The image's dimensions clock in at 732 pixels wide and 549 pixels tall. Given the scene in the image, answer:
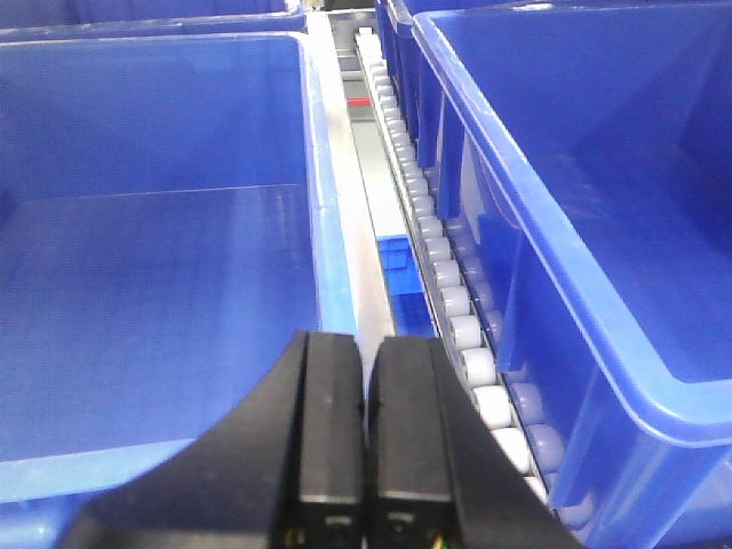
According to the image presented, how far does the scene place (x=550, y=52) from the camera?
58.7 centimetres

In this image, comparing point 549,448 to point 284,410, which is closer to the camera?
point 284,410

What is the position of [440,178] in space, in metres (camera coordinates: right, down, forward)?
(0.083, -0.066, 0.533)

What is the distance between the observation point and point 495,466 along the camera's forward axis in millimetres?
81

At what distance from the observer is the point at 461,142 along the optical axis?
0.444 meters

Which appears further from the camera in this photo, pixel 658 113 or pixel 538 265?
pixel 658 113

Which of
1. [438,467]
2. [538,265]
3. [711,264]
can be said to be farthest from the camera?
[711,264]

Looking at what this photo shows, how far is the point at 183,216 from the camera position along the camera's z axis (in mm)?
561

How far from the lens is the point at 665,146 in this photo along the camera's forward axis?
663 mm

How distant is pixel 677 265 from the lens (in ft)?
1.687

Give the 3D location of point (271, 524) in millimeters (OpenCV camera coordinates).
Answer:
(-9, 30, 63)

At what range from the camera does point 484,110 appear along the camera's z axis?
389mm

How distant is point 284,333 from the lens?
0.445m

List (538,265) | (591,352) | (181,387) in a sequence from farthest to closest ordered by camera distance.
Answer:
(181,387) > (538,265) > (591,352)

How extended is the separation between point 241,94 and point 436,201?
223 millimetres

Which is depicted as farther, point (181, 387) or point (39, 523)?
point (181, 387)

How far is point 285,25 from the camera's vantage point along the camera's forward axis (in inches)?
21.41

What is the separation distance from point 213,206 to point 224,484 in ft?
1.715

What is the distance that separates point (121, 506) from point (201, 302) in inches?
16.65

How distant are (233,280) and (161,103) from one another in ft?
0.604

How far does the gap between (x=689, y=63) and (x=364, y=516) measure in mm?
680

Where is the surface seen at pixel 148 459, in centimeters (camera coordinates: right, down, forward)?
(-7.0, 7.2, 19.4)
